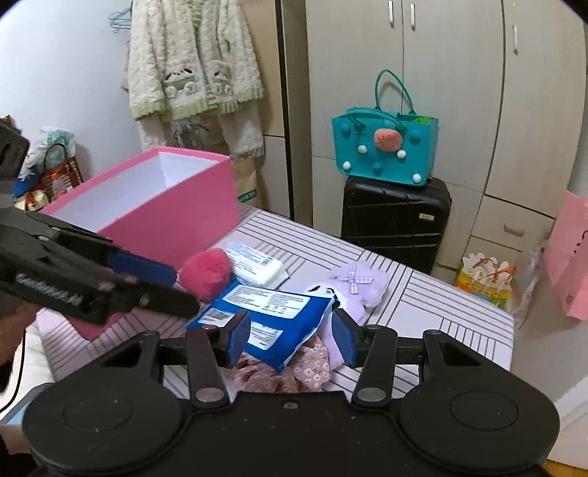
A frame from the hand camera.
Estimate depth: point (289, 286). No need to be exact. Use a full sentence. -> Relative to the camera, point (289, 286) sits at a depth of 31 cm.
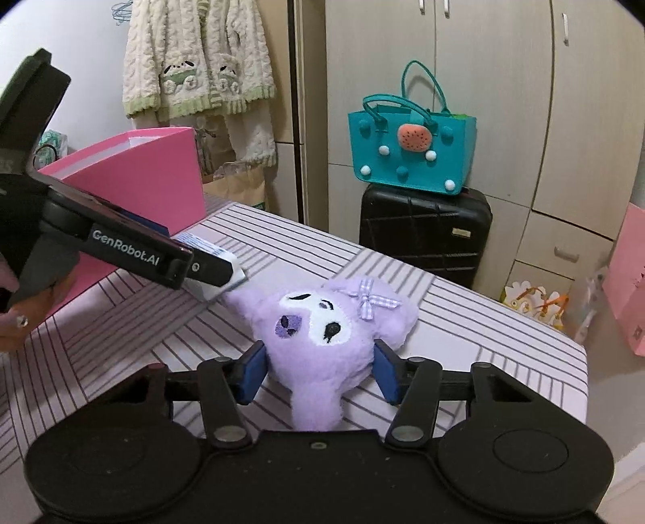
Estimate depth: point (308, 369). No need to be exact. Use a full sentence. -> Relative to the camera, point (308, 369) sits at a depth of 13 cm.
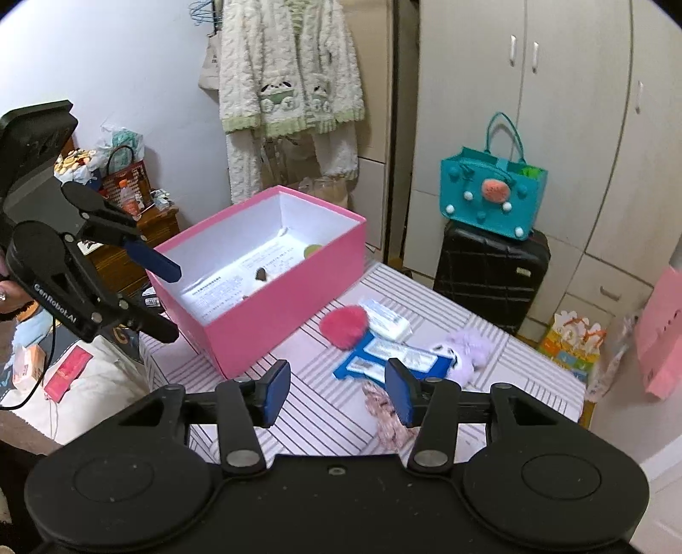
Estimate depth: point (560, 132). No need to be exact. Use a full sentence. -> Relative to the camera, point (560, 132) sits at a depth of 68 cm.
